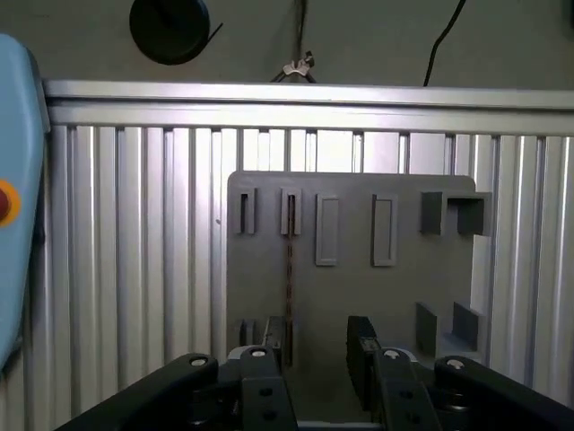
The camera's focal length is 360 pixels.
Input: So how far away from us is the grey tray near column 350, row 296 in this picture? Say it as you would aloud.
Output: thirty centimetres
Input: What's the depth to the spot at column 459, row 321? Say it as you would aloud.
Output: twenty-nine centimetres
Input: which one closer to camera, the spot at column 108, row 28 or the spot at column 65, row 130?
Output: the spot at column 65, row 130
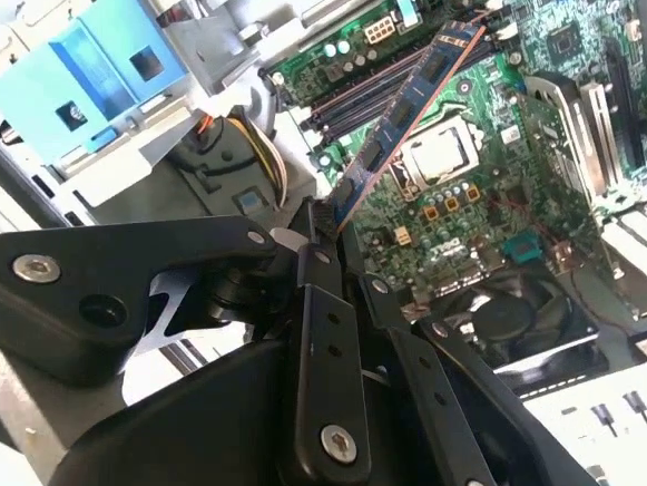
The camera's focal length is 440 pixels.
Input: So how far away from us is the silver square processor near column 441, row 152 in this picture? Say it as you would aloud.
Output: thirty-five centimetres
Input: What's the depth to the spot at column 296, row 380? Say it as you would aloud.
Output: seven centimetres
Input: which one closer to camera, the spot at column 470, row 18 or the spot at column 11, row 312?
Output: the spot at column 11, row 312
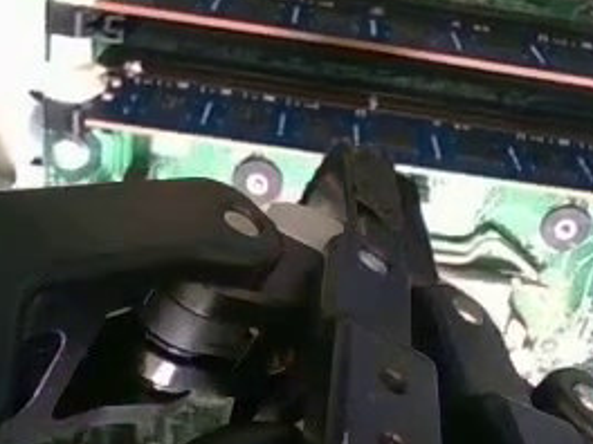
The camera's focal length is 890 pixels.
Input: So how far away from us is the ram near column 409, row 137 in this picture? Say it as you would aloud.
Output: eighteen centimetres
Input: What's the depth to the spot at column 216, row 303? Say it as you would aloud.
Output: ten centimetres
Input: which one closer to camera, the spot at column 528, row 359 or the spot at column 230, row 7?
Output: the spot at column 230, row 7
